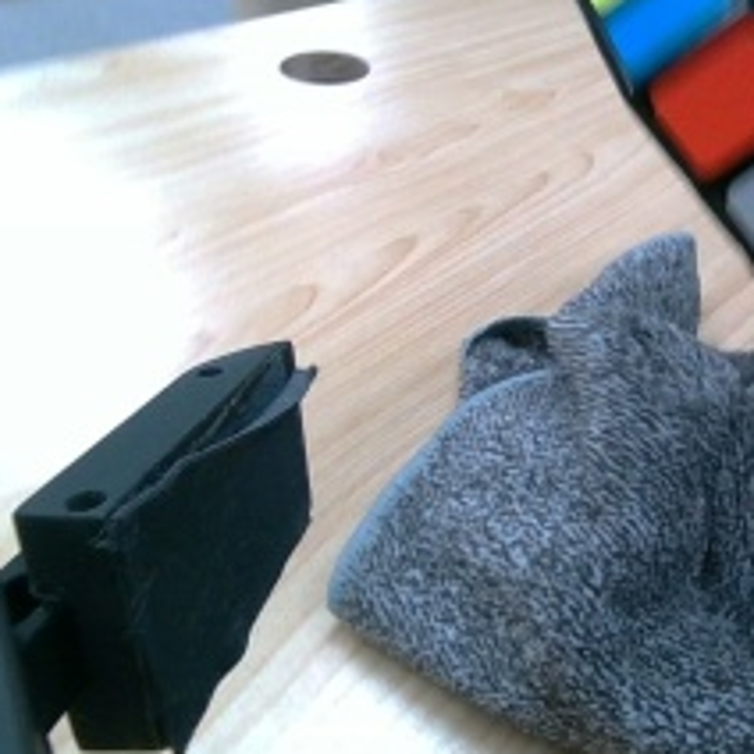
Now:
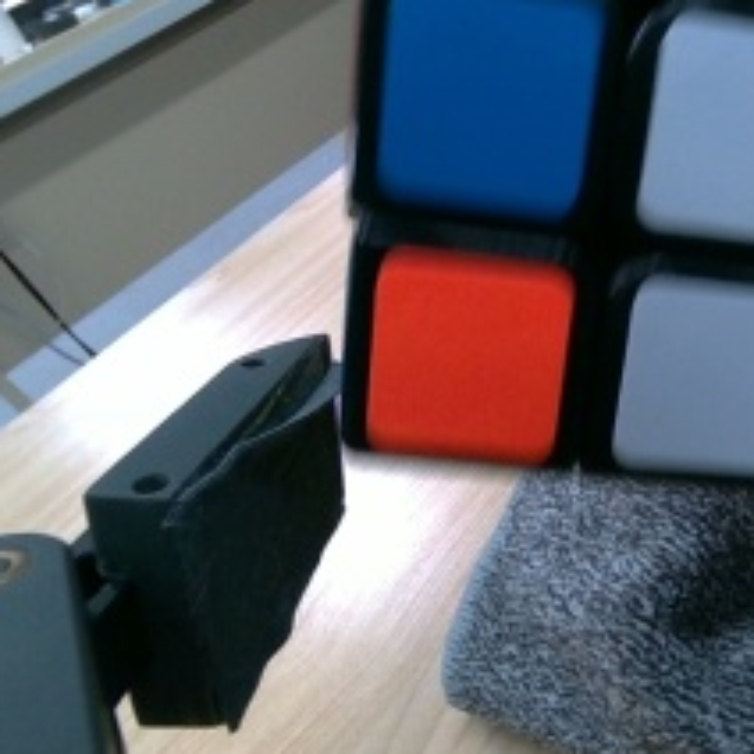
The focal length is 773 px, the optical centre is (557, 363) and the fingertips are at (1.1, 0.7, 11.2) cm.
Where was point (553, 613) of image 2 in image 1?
[486, 554]
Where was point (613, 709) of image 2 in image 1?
[524, 659]
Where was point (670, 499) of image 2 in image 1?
[643, 487]
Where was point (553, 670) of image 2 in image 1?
[458, 606]
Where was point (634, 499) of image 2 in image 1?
[607, 476]
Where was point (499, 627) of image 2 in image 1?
[406, 550]
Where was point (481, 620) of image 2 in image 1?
[388, 538]
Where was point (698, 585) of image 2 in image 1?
[643, 570]
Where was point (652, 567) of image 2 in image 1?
[612, 543]
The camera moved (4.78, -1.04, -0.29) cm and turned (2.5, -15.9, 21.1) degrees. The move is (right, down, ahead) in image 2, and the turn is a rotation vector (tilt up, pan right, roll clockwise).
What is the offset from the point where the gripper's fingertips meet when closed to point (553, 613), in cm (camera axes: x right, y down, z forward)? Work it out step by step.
Match in image 1: (486, 554)
Lens distortion: small
Corrected for the turn = (486, 554) rotated by (-2.5, 15.9, -21.1) degrees = (782, 568)
Parallax in x = 782 - 553 = 229 px
Pixels from centre = 782 - 557 = 225 px
Depth = (focal length × move right - pixels from centre × move ahead) / parallax = (773 × 4.78 - 225 × (-0.29)) / 229 = (3694.94 - (-65.25)) / 229 = 3760.19 / 229 = 16.4 cm
Right of the camera = (x - centre x) × depth / focal length = (553 - 557) × 16.4 / 773 = -0.1 cm
Down from the camera = (y - centre y) × depth / focal length = (613 - 363) × 16.4 / 773 = 5.3 cm
From the fingertips = (right, down, depth) - fingertips = (-0.1, 5.3, 16.4) - (1.1, 0.7, 11.2) = (-1.2, 4.6, 5.2) cm
Between the fingers? no
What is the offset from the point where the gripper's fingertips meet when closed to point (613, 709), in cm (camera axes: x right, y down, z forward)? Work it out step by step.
Match in image 1: (524, 659)
Lens distortion: small
Corrected for the turn = (524, 659) rotated by (-2.5, 15.9, -21.1) degrees = (863, 664)
Parallax in x = 863 - 613 = 250 px
Pixels from centre = 863 - 557 = 306 px
Depth = (focal length × move right - pixels from centre × move ahead) / parallax = (773 × 4.78 - 306 × (-0.29)) / 250 = (3694.94 - (-88.74)) / 250 = 3783.68 / 250 = 15.1 cm
Right of the camera = (x - centre x) × depth / focal length = (613 - 557) × 15.1 / 773 = 1.1 cm
Down from the camera = (y - centre y) × depth / focal length = (709 - 363) × 15.1 / 773 = 6.8 cm
From the fingertips = (right, down, depth) - fingertips = (1.1, 6.8, 15.1) - (1.1, 0.7, 11.2) = (0.0, 6.1, 3.9) cm
Between the fingers? no
